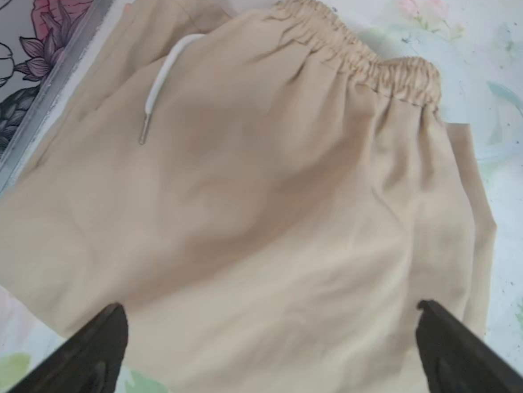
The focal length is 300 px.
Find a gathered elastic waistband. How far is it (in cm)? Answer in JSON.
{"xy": [405, 78], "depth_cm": 22.5}
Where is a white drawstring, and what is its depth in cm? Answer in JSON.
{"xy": [188, 39], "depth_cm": 20.7}
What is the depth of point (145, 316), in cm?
16.5
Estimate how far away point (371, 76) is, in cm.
22.9
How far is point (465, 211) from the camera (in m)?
0.195
